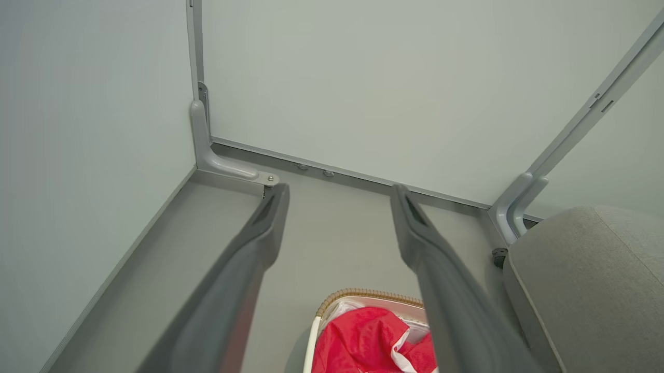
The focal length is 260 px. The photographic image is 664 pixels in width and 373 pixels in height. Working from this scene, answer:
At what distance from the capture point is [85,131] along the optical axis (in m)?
0.29

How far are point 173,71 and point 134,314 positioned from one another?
0.45 metres

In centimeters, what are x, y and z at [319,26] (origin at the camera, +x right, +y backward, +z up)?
(-2.8, -54.5, 33.0)

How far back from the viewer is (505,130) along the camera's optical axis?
67.9cm

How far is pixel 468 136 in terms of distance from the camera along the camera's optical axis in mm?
696

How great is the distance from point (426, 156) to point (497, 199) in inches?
12.48

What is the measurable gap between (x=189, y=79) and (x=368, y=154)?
0.48 meters

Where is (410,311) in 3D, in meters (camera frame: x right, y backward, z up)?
(0.138, -0.447, -0.238)

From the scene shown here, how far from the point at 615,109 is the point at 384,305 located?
78.1cm

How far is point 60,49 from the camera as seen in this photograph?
23.7 centimetres

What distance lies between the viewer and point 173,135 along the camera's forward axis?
19.46 inches

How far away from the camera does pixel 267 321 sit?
1.616ft

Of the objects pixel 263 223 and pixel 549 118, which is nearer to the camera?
pixel 263 223

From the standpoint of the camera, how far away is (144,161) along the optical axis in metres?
0.43

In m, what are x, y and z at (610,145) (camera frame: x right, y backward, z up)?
(0.794, -0.684, 0.091)

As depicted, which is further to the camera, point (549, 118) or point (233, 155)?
point (233, 155)

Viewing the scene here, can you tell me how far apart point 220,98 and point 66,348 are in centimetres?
58.4

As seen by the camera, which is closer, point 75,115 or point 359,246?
point 75,115

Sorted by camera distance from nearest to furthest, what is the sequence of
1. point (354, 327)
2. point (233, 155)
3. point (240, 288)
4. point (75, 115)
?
1. point (240, 288)
2. point (75, 115)
3. point (354, 327)
4. point (233, 155)

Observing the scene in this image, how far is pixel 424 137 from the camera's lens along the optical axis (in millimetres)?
703

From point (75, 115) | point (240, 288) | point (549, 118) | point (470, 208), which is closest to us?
point (240, 288)

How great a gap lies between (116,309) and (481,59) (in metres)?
0.91

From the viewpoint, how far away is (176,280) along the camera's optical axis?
0.50 m
